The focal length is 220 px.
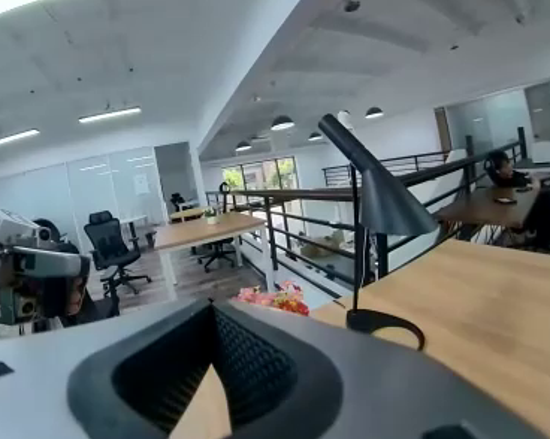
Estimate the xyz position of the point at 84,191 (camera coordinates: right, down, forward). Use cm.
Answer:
(-398.5, -50.7, 364.7)

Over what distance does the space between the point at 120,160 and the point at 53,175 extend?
62.06 inches

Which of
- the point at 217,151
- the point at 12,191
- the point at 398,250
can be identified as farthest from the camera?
the point at 217,151

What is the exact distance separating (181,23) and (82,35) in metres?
1.520

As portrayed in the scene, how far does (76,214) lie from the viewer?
3.615m

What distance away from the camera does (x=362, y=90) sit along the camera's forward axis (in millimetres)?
6444

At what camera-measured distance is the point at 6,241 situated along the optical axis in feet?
0.540

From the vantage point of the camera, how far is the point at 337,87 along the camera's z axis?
6125mm

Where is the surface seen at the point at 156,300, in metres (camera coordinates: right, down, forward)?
(-1.273, 0.952, 2.235)

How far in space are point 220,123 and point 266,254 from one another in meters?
2.455

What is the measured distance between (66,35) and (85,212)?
3529 mm

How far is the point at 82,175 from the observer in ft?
11.768

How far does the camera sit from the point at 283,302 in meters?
0.437

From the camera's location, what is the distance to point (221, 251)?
320.2 centimetres

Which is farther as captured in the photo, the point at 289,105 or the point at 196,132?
the point at 289,105

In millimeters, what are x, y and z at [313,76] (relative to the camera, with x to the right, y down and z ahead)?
(1135, -3579, 5230)

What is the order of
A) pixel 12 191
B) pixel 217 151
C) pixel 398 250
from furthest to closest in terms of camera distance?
pixel 217 151
pixel 12 191
pixel 398 250

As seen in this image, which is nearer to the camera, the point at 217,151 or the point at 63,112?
the point at 63,112

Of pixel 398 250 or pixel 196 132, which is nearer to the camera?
pixel 398 250

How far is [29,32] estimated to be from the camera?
3.835 feet

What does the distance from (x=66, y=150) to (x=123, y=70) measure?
2187 mm

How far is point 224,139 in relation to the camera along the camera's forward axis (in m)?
6.334

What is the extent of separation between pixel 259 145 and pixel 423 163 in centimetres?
473.0
